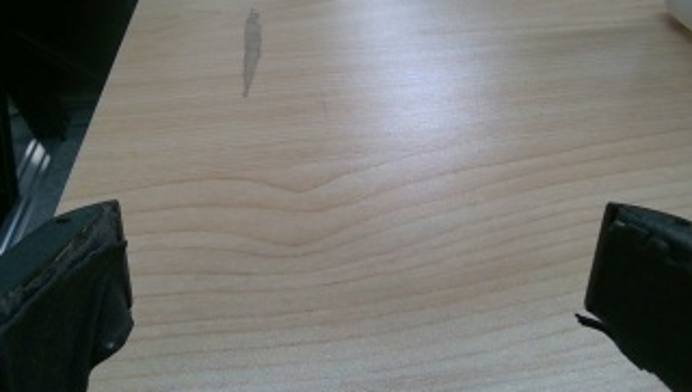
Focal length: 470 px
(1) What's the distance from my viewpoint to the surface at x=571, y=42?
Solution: 23.0 cm.
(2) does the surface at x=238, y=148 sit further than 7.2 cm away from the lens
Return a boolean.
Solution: True
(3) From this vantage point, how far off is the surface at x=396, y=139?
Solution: 18.2 cm.
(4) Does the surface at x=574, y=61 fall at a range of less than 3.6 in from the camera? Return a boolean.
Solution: False
